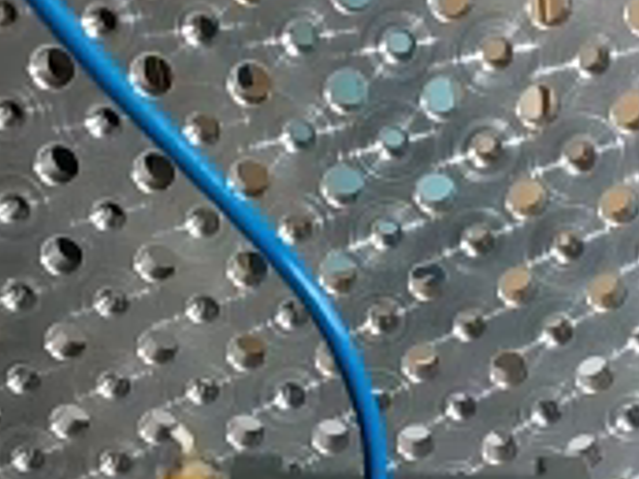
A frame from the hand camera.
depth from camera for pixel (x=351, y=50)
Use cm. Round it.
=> 27 centimetres
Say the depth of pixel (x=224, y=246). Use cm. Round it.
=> 28 centimetres
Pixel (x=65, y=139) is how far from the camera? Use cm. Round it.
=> 28 centimetres
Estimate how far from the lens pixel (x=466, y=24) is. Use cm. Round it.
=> 26 centimetres
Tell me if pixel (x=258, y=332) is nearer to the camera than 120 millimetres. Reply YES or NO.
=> NO
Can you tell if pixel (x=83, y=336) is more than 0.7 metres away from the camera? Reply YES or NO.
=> NO
